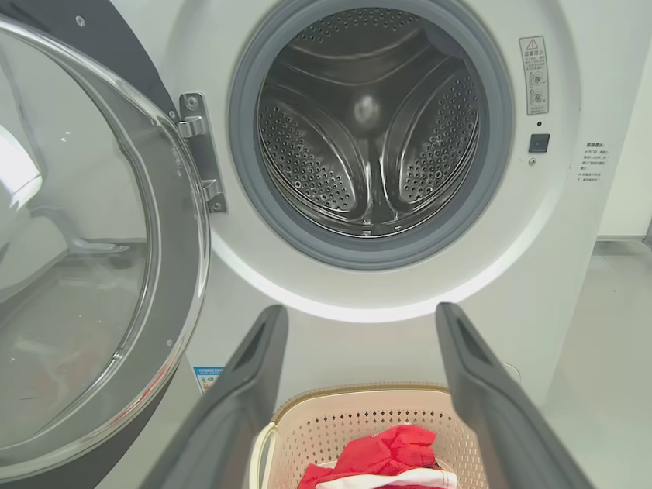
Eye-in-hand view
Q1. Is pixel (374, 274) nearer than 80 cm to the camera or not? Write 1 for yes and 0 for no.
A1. 1

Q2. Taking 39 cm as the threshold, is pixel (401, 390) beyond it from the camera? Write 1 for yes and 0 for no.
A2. 1

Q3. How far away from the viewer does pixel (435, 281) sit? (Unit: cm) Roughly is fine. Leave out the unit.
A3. 50

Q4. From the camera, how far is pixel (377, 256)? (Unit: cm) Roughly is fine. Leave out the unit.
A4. 51

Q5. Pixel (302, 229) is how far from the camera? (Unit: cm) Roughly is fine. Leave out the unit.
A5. 50

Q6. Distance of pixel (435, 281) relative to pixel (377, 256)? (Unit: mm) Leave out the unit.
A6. 85

